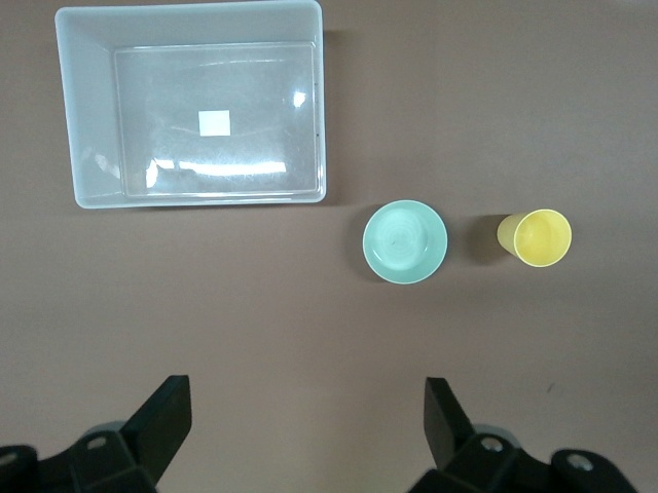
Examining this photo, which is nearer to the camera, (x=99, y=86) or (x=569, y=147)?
(x=99, y=86)

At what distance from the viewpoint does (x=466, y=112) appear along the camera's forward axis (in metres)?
0.581

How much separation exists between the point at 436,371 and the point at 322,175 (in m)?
0.363

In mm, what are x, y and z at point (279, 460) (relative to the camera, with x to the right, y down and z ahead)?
(-88, 349, 658)

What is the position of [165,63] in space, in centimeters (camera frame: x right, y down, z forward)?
(-24.2, -27.2, 57.3)

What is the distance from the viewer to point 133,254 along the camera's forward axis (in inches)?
24.08

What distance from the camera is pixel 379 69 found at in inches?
22.57

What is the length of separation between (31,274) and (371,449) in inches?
24.02

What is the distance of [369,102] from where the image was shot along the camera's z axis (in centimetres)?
58.0

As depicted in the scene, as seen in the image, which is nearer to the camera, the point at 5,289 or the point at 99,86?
the point at 99,86

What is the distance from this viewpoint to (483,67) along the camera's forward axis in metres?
0.572

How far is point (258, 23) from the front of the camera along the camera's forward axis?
1.688 ft

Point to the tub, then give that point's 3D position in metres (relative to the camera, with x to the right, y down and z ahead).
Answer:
(87,114), at (-0.323, -0.180, 0.522)

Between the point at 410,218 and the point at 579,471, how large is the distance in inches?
20.60

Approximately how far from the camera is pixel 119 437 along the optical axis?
0.109 meters

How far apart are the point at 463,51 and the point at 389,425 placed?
586 mm

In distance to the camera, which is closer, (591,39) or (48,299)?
(591,39)

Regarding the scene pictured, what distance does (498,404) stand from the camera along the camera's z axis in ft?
2.110
